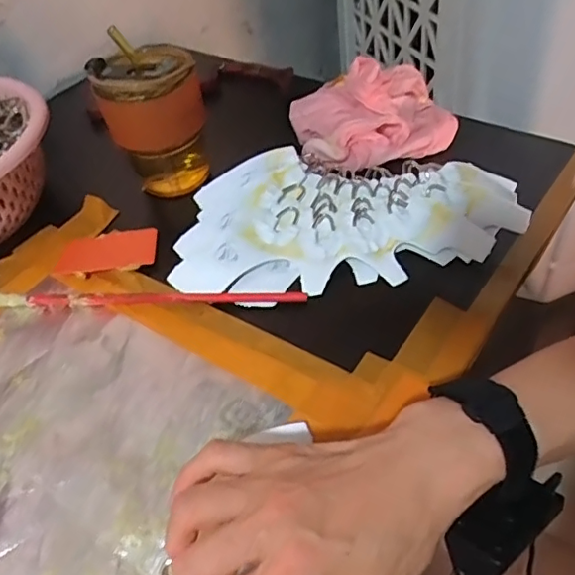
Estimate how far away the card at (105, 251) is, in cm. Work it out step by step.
Edge pixels: (59, 258), (156, 248)
Physical span ≈ 8.0 cm
Span in the image = sqrt((156 - 59)^2 + (258 - 248)^2) = 98 px
Focal length ≈ 560 px
Depth = focal length * physical span / span in the image = 560 * 8.0 / 98 = 45.7 cm
